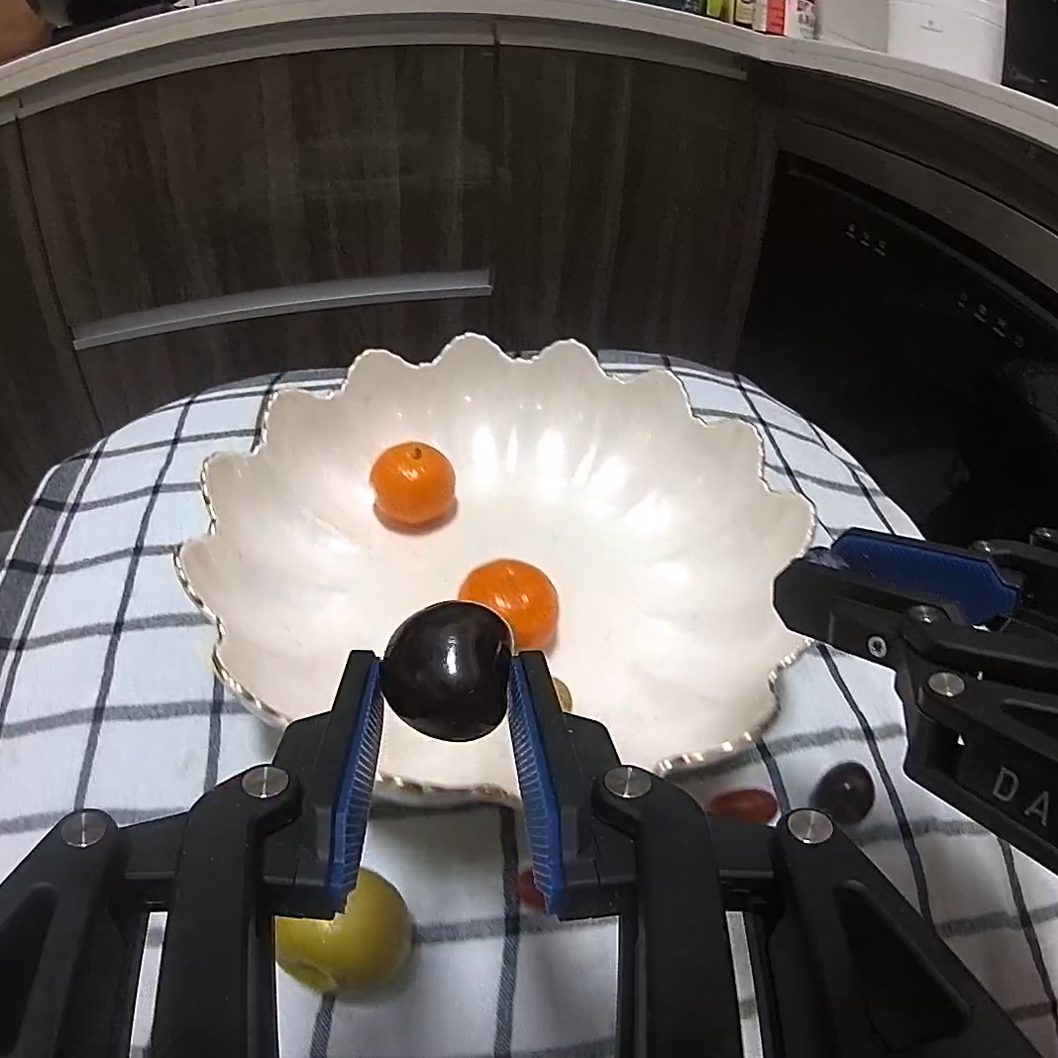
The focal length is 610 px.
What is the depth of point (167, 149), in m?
0.57
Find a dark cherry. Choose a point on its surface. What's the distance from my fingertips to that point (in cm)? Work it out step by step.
Where the fingertips would meet: at (442, 673), depth ≈ 13.1 cm
Dark cherry: at (449, 660), depth ≈ 11.3 cm
Forward = object depth − fingertip depth = 11.3 − 13.1 = -1.8 cm
Right of the fingertips ≈ 0.1 cm
Down from the fingertips ≈ -0.7 cm
Straight-line distance = √(forward² + right² + down²) = √((-1.8)² + 0.1² + (-0.7)²) = 1.9 cm
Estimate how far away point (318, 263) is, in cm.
71.6
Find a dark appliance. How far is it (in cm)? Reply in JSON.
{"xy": [927, 409], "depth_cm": 50.2}
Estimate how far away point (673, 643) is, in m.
0.27
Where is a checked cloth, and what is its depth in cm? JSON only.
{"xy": [91, 695], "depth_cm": 24.8}
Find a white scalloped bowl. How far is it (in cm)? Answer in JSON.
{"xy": [658, 530], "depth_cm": 31.8}
